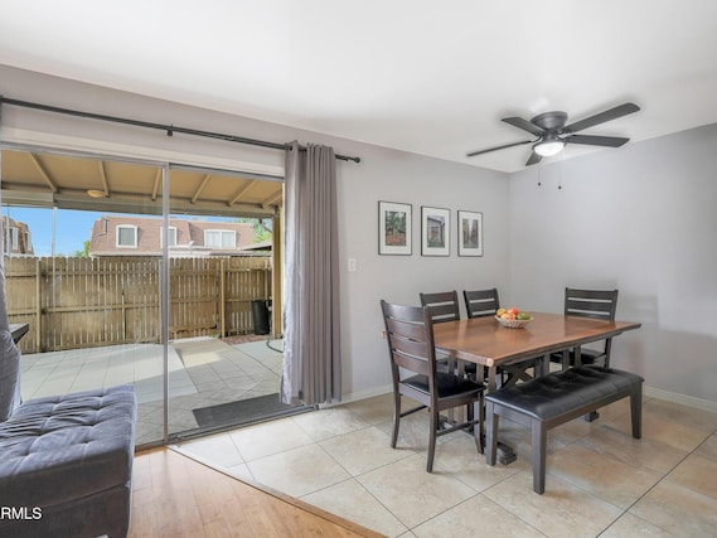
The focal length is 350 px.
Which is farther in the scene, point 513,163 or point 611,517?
point 513,163

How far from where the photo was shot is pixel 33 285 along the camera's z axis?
2354mm

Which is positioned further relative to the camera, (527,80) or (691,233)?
(691,233)

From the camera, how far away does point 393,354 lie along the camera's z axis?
236 centimetres

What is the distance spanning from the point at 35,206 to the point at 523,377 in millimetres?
3761

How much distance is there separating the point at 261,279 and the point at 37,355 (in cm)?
397

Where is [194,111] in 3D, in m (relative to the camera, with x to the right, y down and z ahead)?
(-1.20, -1.15, 2.56)

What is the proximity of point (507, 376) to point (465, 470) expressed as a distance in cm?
109

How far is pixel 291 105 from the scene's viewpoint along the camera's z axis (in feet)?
8.58

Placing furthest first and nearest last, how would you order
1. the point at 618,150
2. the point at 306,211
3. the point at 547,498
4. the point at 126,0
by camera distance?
the point at 618,150 → the point at 306,211 → the point at 547,498 → the point at 126,0

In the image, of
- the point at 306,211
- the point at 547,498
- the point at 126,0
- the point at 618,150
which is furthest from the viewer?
the point at 618,150

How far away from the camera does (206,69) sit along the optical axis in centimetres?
215

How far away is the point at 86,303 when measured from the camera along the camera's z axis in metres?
2.67

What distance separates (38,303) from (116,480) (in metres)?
1.66

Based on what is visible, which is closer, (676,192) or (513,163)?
(676,192)

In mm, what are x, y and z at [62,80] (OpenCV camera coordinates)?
(-1840, -1173, 2160)

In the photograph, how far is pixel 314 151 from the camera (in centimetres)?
294

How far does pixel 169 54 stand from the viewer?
1990 mm

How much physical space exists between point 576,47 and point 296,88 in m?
1.68

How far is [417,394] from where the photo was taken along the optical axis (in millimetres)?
2235

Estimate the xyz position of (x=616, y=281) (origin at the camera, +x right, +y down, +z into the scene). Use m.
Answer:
(2.57, 0.13, 3.54)

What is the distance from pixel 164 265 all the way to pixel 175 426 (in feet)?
4.18

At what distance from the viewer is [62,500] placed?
1363 millimetres
